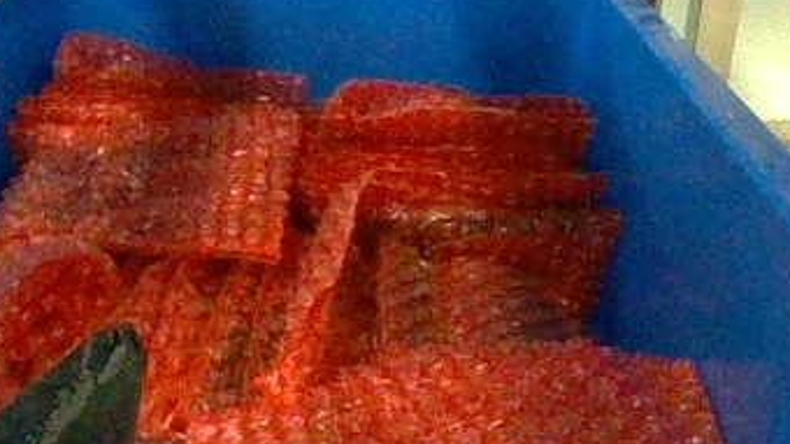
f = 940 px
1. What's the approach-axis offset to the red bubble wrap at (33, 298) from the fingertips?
18.7 centimetres
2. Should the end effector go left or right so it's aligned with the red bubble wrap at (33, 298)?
Left
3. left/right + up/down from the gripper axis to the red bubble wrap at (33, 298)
15.5 centimetres left, then 14.4 centimetres down
